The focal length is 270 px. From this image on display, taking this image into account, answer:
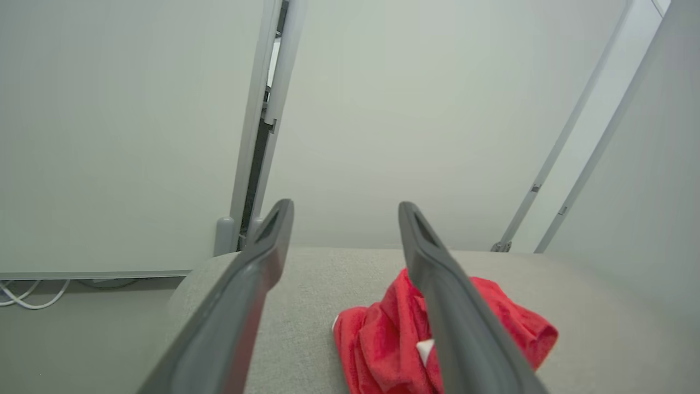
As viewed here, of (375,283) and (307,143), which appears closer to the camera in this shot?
(375,283)

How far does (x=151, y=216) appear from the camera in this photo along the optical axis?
0.588m

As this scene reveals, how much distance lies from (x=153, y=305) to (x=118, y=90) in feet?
1.695

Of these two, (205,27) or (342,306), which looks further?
(205,27)

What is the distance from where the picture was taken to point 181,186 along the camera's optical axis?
0.587 meters

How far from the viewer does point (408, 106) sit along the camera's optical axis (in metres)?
0.700

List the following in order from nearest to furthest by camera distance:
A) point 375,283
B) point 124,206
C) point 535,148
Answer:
point 375,283, point 124,206, point 535,148

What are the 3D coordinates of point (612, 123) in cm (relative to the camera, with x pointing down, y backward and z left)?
(-22.9, -82.3, -85.5)

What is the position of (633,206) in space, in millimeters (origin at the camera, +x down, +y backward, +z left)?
(38, -779, -879)

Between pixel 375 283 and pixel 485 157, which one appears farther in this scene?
pixel 485 157

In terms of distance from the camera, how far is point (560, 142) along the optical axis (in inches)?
37.72

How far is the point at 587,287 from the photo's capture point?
23.23 inches

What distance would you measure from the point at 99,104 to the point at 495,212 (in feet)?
4.003

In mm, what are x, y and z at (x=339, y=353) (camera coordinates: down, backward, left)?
(158, -263, 8)

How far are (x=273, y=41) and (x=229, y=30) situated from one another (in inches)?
3.22

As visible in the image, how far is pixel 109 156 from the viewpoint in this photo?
1.667ft

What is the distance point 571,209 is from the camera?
3.066 feet

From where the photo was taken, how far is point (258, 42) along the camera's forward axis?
522mm

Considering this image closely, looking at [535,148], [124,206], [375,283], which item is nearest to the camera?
[375,283]

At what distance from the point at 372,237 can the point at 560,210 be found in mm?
712

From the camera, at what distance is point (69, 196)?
510 millimetres

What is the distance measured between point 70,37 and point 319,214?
60.2 cm

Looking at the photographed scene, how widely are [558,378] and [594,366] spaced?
0.093 meters
